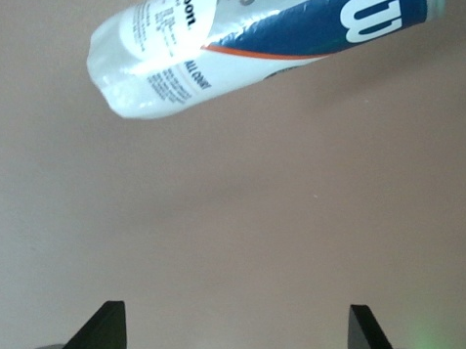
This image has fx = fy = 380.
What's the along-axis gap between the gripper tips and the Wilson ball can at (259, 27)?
Around 56 mm to go.

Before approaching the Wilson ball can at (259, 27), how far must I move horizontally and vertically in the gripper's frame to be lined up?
Move 9 mm to the right and 143 mm up.

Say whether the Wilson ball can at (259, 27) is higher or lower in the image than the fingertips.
In the image, the Wilson ball can at (259, 27) appears higher than the fingertips.

